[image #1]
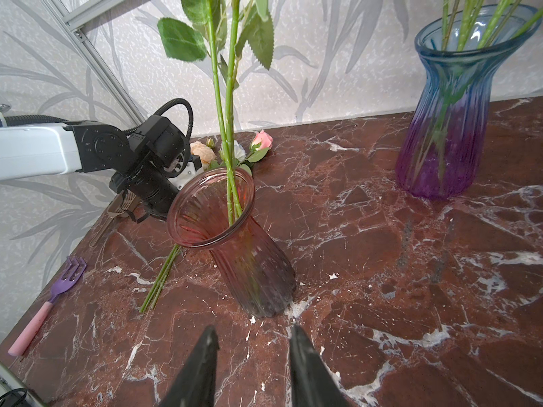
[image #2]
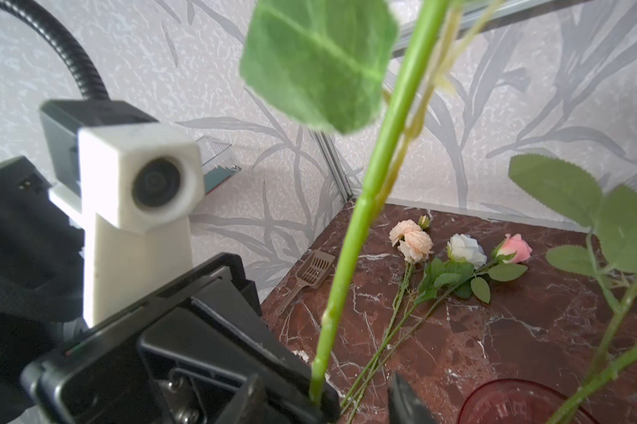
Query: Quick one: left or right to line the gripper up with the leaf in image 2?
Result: right
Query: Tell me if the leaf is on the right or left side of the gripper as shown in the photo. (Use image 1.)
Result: left
